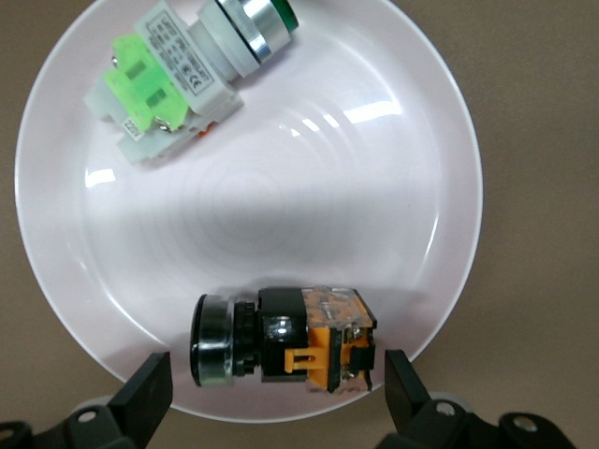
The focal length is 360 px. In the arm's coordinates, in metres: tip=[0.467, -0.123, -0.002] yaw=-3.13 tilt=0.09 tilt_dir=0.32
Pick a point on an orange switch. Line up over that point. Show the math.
Orange switch: at (281, 339)
Going straight down, the gripper lands at: (277, 357)
Gap right in the image ≈ 0.005 m
Gap up in the image ≈ 0.023 m
Image right, in the arm's axes = (cos(yaw), sin(yaw)) = (cos(-3.13), sin(-3.13)) = (-1.000, -0.012)
Image up, in the arm's axes = (-sin(yaw), cos(yaw)) = (0.012, -1.000)
Move = gap right × image right + gap up × image up = 0.005 × (-1.000, -0.012) + 0.023 × (0.012, -1.000) = (-0.005, -0.023) m
Goal = tip + move = (0.467, -0.123) + (-0.005, -0.023) = (0.462, -0.146) m
Length of the move = √((-0.005)² + (-0.023)²) = 0.024 m
Lined up before moving (within 0.02 m)? 0.024 ≥ 0.02, so no
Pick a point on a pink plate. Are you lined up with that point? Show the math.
Pink plate: at (281, 196)
Going straight down, the gripper lands at: (277, 357)
Gap right in the image ≈ 0.002 m
Gap up in the image ≈ 0.073 m
Image right, in the arm's axes = (cos(yaw), sin(yaw)) = (cos(-3.13), sin(-3.13)) = (-1.000, -0.012)
Image up, in the arm's axes = (-sin(yaw), cos(yaw)) = (0.012, -1.000)
Move = gap right × image right + gap up × image up = 0.002 × (-1.000, -0.012) + 0.073 × (0.012, -1.000) = (-0.001, -0.073) m
Goal = tip + move = (0.467, -0.123) + (-0.001, -0.073) = (0.466, -0.196) m
Length of the move = √((-0.001)² + (-0.073)²) = 0.073 m
Lined up (within 0.02 m)? 0.073 ≥ 0.02, so no
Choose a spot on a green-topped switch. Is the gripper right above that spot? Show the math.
Green-topped switch: at (187, 69)
Going straight down, the gripper lands at: (277, 357)
Gap right in the image ≈ -0.026 m
Gap up in the image ≈ 0.118 m
Image right, in the arm's axes = (cos(yaw), sin(yaw)) = (cos(-3.13), sin(-3.13)) = (-1.000, -0.012)
Image up, in the arm's axes = (-sin(yaw), cos(yaw)) = (0.012, -1.000)
Move = gap right × image right + gap up × image up = -0.026 × (-1.000, -0.012) + 0.118 × (0.012, -1.000) = (0.027, -0.118) m
Goal = tip + move = (0.467, -0.123) + (0.027, -0.118) = (0.494, -0.241) m
Length of the move = √(0.027² + (-0.118)²) = 0.121 m
Lined up (within 0.02 m)? 0.121 ≥ 0.02, so no
